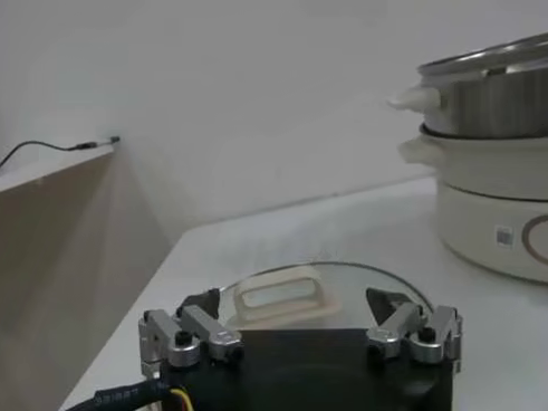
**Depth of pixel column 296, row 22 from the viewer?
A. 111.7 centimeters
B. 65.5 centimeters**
B. 65.5 centimeters

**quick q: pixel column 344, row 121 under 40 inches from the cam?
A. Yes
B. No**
A. Yes

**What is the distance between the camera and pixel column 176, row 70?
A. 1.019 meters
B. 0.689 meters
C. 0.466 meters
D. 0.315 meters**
B. 0.689 meters

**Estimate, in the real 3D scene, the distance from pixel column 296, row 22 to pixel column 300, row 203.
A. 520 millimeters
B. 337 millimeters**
B. 337 millimeters

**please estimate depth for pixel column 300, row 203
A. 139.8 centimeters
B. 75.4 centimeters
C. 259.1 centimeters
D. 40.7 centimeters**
B. 75.4 centimeters

